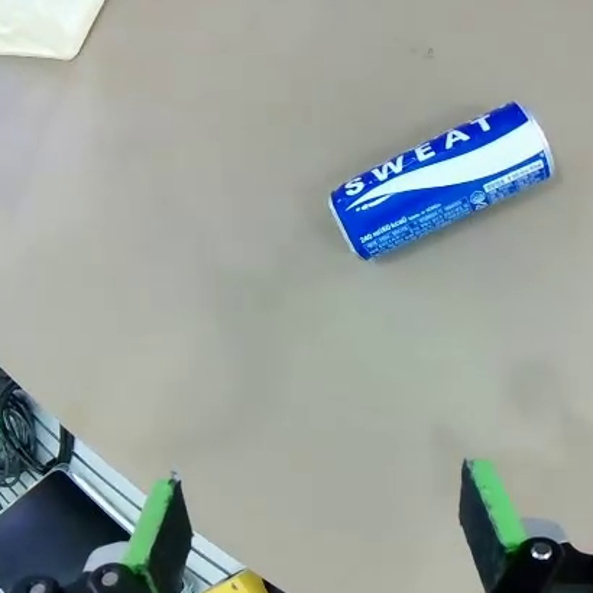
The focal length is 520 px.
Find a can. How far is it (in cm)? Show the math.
Location: (440, 180)
Endpoints: (424, 143), (459, 219)
Size in pixels = √((459 − 424)² + (219 − 143)²) = 84 px
Actual size ≈ 5.0 cm
Depth = focal length × actual size ÷ size in pixels = 520 × 5.0 ÷ 84 = 31.0 cm
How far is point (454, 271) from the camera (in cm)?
33.0
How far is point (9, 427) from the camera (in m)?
0.661
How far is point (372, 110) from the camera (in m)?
0.354
